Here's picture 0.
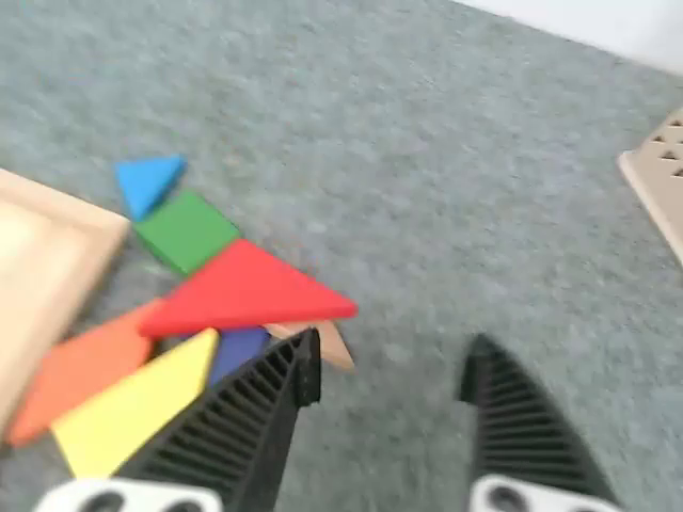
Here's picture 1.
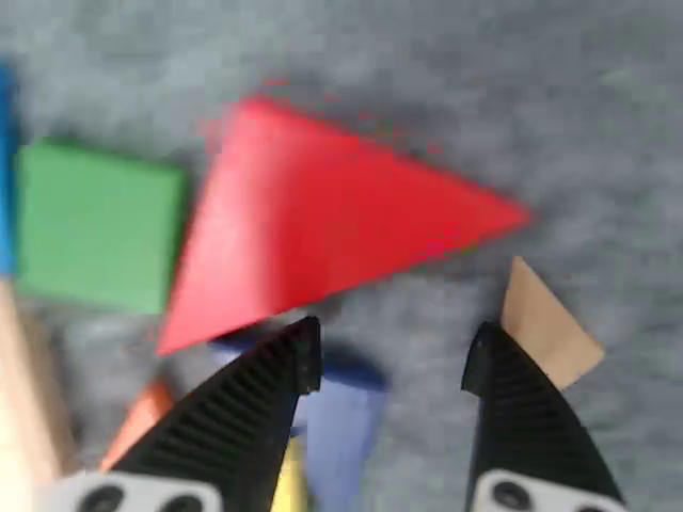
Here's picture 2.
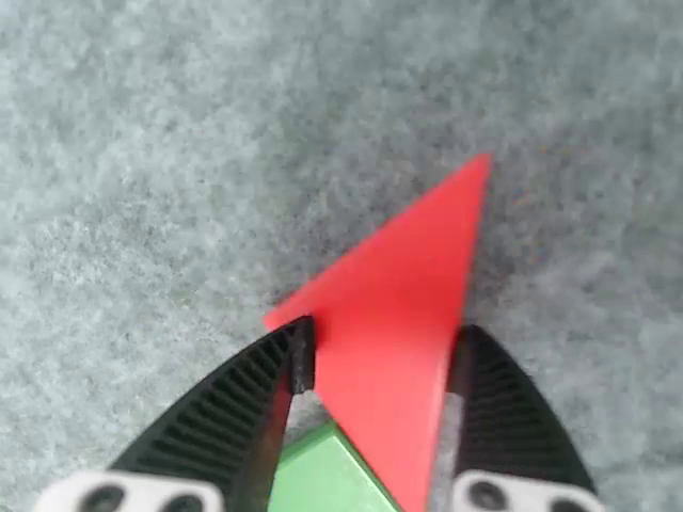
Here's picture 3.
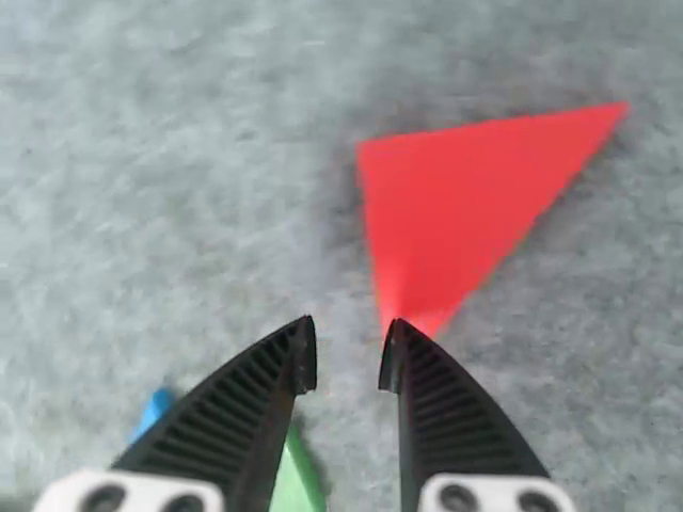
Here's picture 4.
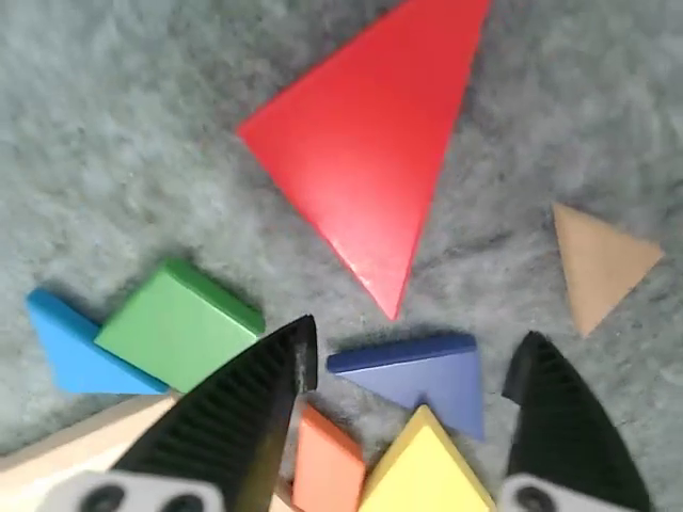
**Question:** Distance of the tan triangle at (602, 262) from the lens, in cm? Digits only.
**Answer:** 13.4

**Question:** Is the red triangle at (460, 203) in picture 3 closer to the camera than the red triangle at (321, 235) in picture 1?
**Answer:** No

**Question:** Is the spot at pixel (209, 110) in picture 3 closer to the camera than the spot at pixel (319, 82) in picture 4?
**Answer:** No

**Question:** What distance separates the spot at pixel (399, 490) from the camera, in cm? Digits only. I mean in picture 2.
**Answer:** 12.2

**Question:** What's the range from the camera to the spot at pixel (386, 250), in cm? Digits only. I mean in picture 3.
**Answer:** 13.7

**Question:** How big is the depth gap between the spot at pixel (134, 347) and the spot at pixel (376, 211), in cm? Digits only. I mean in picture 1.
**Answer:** 2.3

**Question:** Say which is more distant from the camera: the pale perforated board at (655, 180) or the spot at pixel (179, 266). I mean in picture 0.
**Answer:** pale perforated board at (655, 180)

